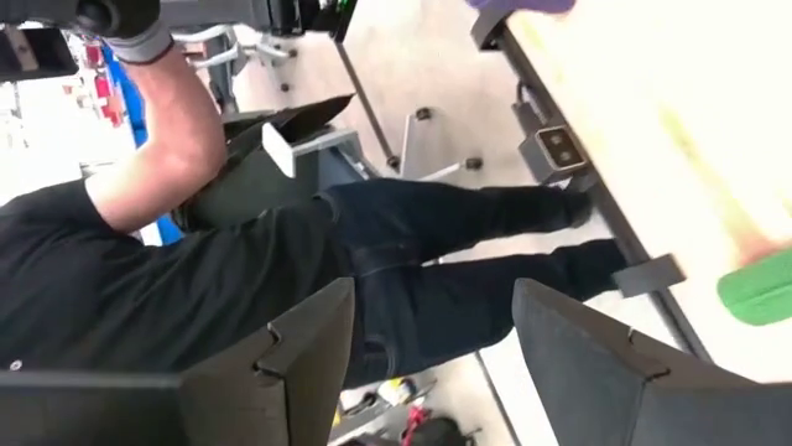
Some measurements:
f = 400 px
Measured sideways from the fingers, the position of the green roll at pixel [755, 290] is 9 inches to the right.
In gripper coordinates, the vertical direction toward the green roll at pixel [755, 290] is down.
